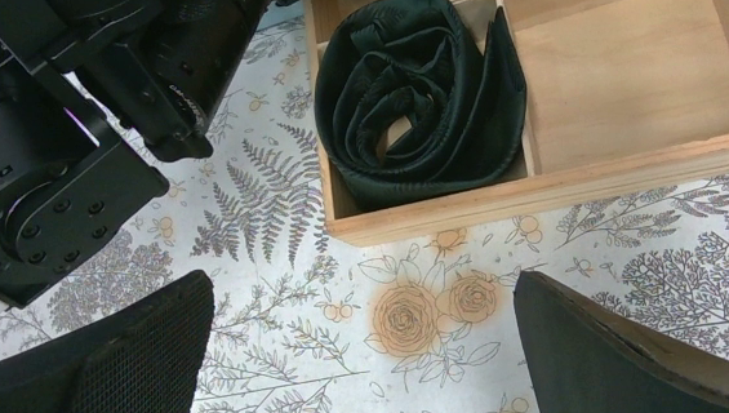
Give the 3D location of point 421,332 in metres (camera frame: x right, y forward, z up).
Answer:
(0.033, 0.320, -0.073)

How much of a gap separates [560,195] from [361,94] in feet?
0.399

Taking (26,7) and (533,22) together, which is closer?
(26,7)

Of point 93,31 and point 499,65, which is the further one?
point 499,65

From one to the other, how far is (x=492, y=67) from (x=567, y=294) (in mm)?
184

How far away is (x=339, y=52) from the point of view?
1.004ft

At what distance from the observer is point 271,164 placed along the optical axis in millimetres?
385

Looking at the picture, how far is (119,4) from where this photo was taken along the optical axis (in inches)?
7.45

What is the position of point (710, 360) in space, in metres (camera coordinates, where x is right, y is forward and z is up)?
(0.054, 0.086, -0.024)

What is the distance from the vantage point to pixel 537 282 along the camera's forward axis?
13.4 centimetres

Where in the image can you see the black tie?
(416,94)

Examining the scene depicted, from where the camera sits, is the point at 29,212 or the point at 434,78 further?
the point at 434,78

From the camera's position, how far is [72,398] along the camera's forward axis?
8.0cm

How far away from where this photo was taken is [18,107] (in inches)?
7.94

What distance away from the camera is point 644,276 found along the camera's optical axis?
284 mm

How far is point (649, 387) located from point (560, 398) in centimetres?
3.9

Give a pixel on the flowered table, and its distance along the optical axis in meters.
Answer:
[641, 287], 0.283 meters

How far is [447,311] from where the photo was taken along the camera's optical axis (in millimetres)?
318

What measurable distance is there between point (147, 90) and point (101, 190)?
4.1 cm
